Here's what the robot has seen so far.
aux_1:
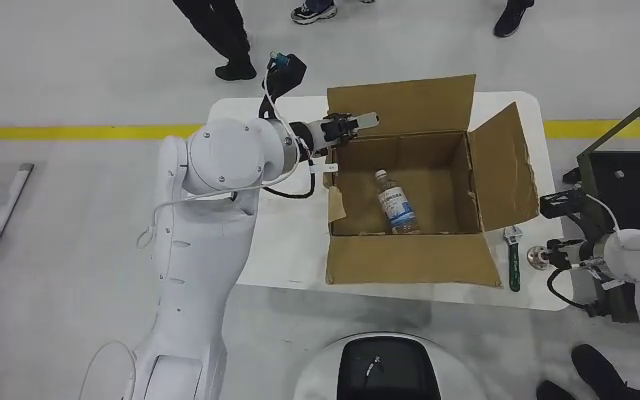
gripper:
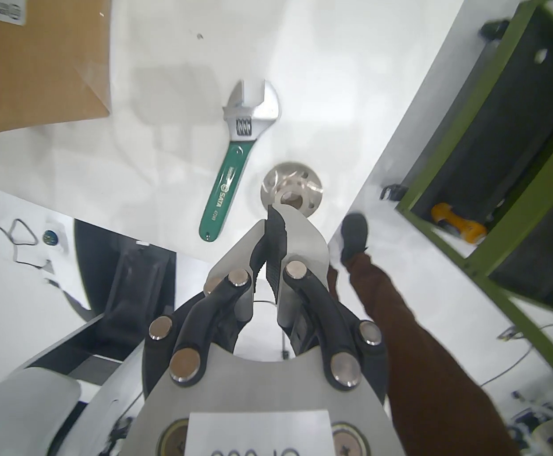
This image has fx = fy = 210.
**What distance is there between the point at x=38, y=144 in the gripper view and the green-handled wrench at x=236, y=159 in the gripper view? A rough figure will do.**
That's roughly 21 cm.

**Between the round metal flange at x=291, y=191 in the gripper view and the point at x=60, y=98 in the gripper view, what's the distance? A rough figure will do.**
It comes to 17 cm.

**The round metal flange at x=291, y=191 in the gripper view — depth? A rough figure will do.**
Approximately 18 cm.

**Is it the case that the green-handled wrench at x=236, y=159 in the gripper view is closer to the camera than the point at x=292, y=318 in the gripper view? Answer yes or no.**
No

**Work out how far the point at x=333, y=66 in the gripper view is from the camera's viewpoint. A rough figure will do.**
I'd estimate 15 cm.

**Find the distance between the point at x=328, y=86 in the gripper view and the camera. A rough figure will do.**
I'd estimate 16 cm.

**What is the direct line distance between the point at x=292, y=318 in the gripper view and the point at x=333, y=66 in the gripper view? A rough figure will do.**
Close to 17 cm.

